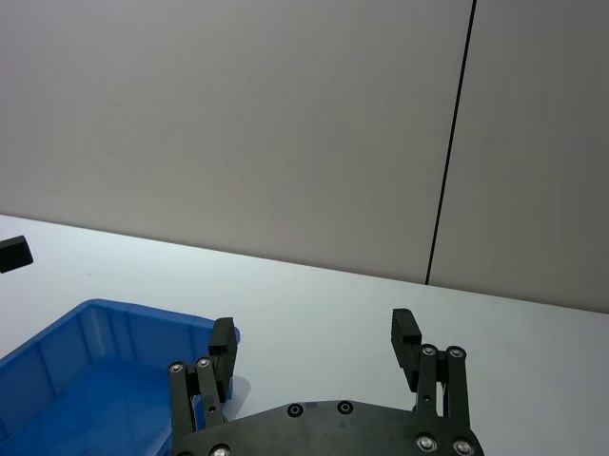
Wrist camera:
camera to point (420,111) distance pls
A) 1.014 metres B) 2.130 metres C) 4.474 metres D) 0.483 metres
D
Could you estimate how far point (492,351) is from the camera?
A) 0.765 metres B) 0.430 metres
B
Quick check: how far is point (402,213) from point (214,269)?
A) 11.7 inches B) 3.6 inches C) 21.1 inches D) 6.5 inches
A
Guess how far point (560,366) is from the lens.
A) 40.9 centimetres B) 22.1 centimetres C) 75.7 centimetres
A
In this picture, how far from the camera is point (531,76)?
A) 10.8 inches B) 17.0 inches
B
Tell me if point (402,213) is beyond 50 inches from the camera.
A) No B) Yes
A
